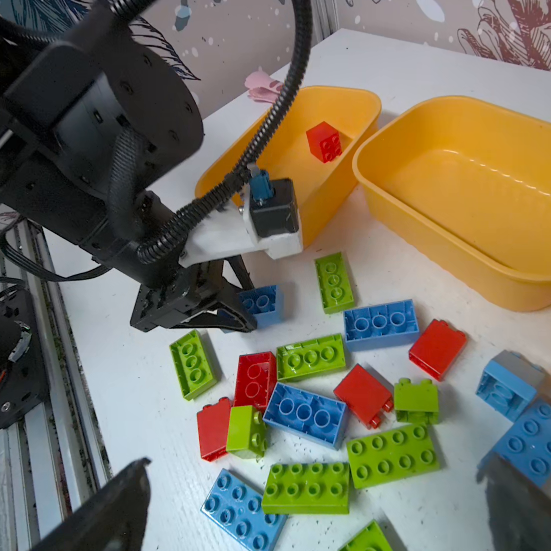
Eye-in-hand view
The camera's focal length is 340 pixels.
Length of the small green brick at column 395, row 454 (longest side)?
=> 6.3 cm
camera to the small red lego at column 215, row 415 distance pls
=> 29.9 cm
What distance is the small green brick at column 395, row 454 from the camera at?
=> 25.1 cm
